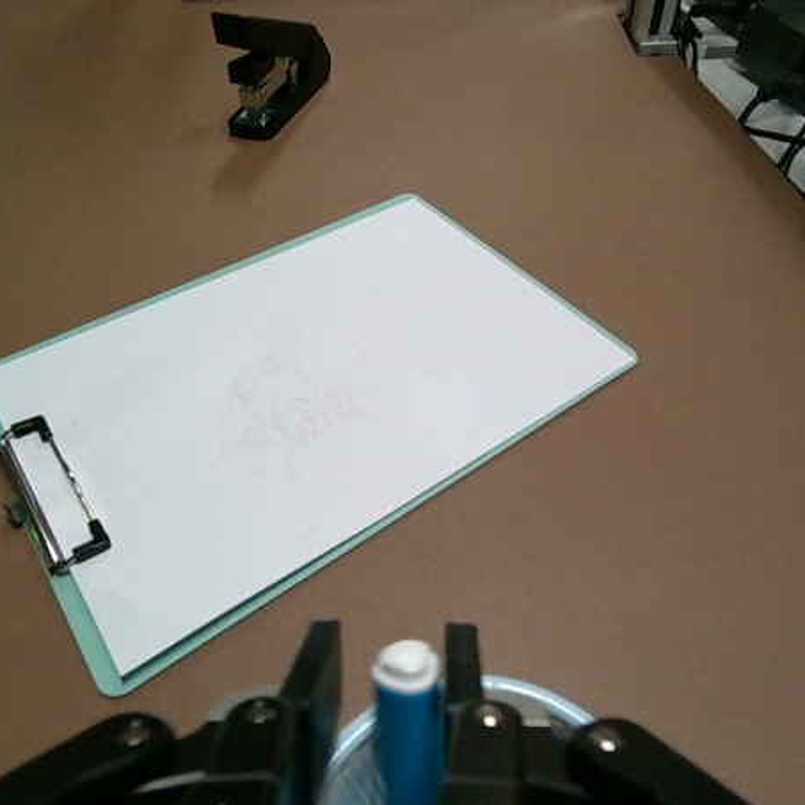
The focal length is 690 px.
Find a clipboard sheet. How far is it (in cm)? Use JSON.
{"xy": [249, 420], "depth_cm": 35.5}
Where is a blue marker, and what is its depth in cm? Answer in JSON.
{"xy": [407, 669], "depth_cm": 14.9}
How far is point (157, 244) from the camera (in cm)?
46.2
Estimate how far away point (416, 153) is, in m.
0.55
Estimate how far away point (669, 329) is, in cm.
40.8
